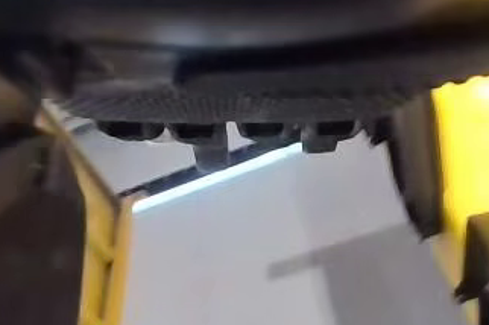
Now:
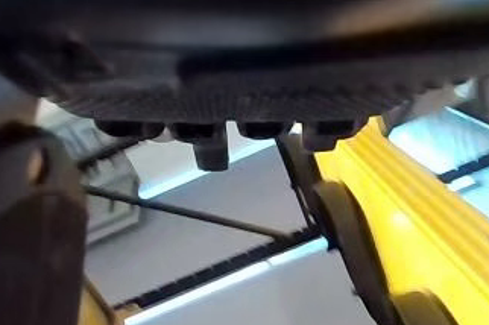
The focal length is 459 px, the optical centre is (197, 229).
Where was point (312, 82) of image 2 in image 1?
on the gripper
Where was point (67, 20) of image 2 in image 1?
on the gripper
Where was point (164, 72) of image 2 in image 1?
on the gripper
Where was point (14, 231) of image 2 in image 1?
on the gripper
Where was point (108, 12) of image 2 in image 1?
on the gripper
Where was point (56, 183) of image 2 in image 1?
on the gripper
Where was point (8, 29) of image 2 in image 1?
on the gripper
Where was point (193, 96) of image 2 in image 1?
on the gripper
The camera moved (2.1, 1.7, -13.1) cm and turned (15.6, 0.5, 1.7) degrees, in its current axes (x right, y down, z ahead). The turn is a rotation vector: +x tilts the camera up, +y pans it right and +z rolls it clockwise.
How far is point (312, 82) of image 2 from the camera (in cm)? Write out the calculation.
Same point in image 1: it moves with the camera, so can't triangulate
Estimated depth ≈ 6.3 cm
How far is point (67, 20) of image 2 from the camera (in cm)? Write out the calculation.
Same point in image 1: it moves with the camera, so can't triangulate
Estimated depth ≈ 5.4 cm
